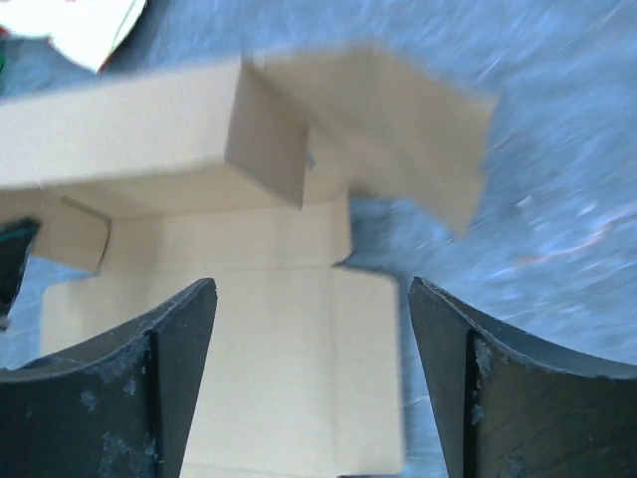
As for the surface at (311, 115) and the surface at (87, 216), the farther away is the surface at (87, 216).
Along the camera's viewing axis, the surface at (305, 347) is 0.356 meters out.
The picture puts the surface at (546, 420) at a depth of 0.063 meters.
